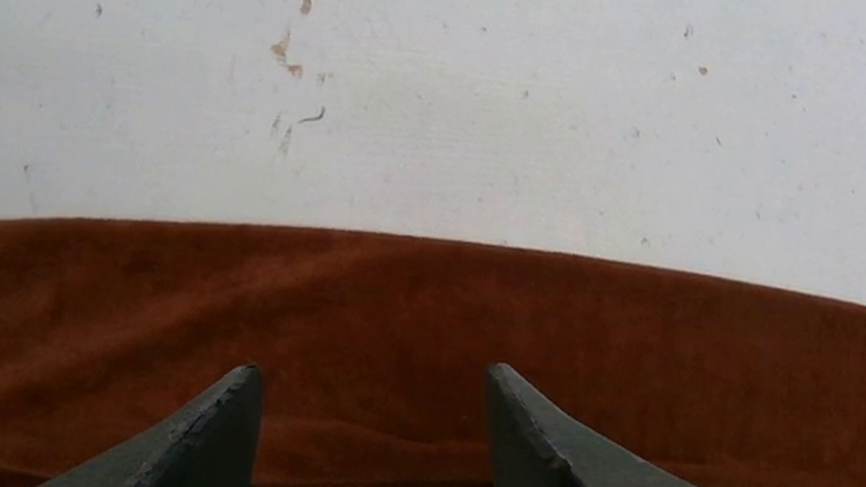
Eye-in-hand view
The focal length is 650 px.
In the left-right direction, how far is the brown towel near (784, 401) from the fingers? In cm, please. Count right as positive. 23.5
Ignoring left-right and up-down, how far ahead of the fingers along the approach axis is the brown towel? In cm, please. 11.5
